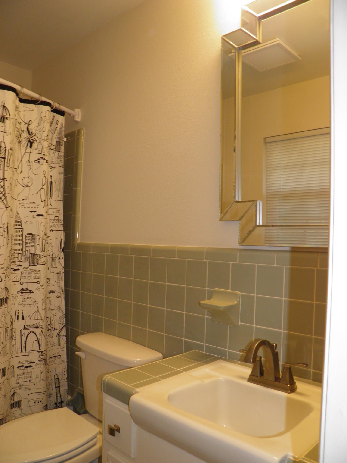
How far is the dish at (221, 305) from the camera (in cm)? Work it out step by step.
Edge pixels: (198, 302), (240, 302)
Physical span ≈ 15.6 cm
Apparent span = 240 - 198 = 42 px
Focal length ≈ 370 px
Distance = focal length · physical span / apparent span = 370 · 15.6 / 42 = 137.4 cm
